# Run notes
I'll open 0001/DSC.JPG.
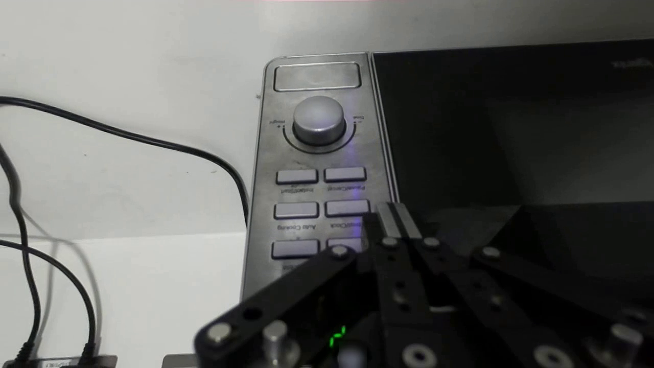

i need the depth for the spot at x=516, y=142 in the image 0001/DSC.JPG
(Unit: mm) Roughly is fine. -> ~207 mm
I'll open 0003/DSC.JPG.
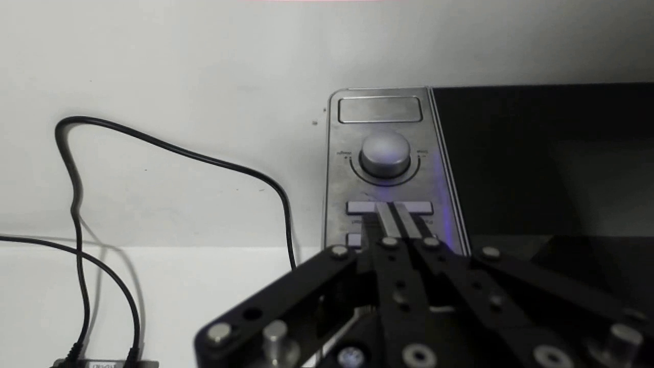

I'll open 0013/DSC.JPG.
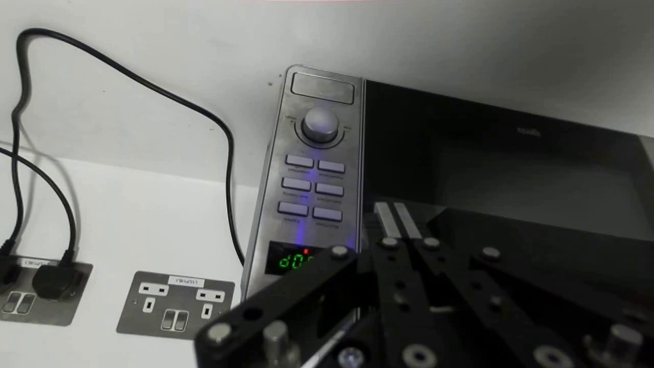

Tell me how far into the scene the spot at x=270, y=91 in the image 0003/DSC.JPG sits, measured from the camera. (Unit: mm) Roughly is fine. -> ~297 mm
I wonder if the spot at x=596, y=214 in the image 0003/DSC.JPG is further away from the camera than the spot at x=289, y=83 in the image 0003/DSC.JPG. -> No
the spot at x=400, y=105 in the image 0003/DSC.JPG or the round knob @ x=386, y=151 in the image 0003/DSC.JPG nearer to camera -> The round knob @ x=386, y=151 in the image 0003/DSC.JPG
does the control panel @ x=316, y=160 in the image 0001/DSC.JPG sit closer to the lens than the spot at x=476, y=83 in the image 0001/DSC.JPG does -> Yes
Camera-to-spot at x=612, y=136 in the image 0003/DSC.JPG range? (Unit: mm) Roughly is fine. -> ~230 mm
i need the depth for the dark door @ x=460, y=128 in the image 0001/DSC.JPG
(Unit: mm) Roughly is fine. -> ~214 mm
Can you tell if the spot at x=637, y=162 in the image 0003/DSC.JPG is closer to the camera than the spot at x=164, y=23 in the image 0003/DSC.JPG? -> Yes
